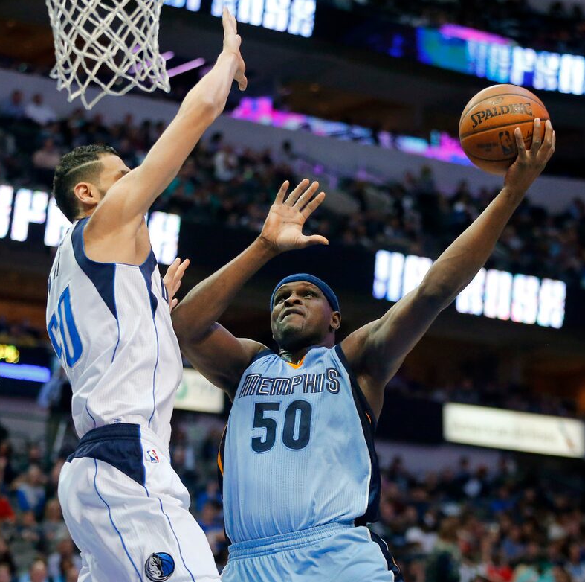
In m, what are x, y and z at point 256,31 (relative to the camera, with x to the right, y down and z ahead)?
(-0.82, -5.95, 23.73)

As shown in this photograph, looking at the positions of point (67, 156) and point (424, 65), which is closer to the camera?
point (67, 156)

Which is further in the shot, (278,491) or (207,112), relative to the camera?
(278,491)

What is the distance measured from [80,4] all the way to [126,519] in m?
9.51

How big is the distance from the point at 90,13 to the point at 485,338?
1973 cm

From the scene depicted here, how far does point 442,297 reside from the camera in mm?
4456

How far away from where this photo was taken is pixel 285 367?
4831 millimetres

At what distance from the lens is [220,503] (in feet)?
43.9

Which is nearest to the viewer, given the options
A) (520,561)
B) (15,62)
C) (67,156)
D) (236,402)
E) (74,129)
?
(67,156)

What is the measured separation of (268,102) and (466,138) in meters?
21.1

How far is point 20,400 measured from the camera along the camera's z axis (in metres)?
17.2

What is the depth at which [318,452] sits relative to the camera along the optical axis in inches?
175

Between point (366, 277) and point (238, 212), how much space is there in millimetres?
3060

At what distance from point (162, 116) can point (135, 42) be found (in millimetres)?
17618

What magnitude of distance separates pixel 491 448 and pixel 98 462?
736 inches

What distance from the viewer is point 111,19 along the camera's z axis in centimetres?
559

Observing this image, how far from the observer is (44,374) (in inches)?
680

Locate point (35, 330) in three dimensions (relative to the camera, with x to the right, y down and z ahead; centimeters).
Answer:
(-457, 69, 1835)

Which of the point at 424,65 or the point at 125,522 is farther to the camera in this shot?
the point at 424,65

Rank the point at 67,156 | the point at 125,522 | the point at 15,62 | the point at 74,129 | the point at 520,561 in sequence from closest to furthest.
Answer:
the point at 125,522
the point at 67,156
the point at 520,561
the point at 74,129
the point at 15,62

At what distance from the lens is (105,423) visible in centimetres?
349

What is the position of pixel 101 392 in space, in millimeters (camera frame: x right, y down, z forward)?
(-647, 344, 3496)

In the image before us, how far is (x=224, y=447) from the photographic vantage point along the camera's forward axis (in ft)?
15.6
